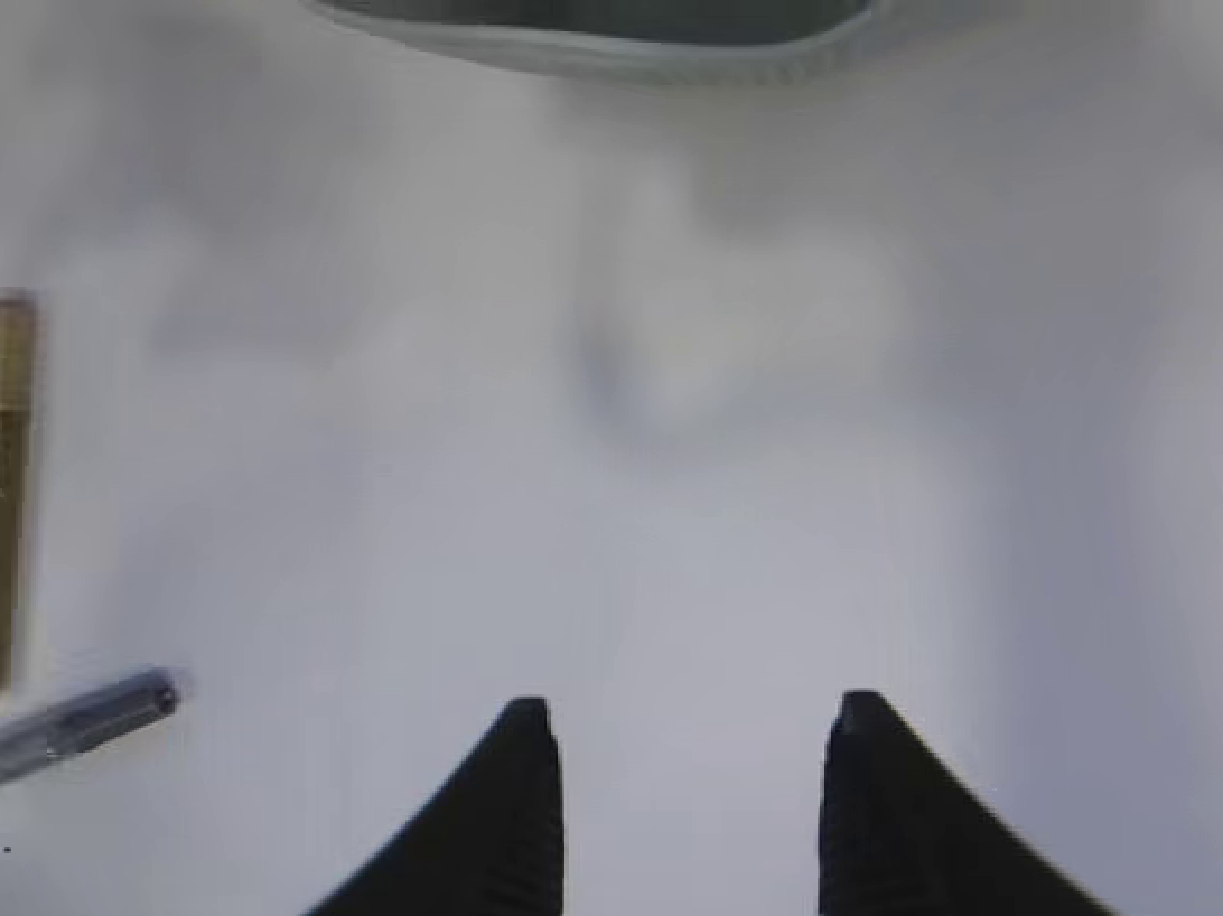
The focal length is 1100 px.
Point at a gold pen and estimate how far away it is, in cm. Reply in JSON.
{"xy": [3, 493], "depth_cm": 34.4}
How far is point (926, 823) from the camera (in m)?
0.089
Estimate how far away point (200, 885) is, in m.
0.362
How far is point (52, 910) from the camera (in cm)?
37.2
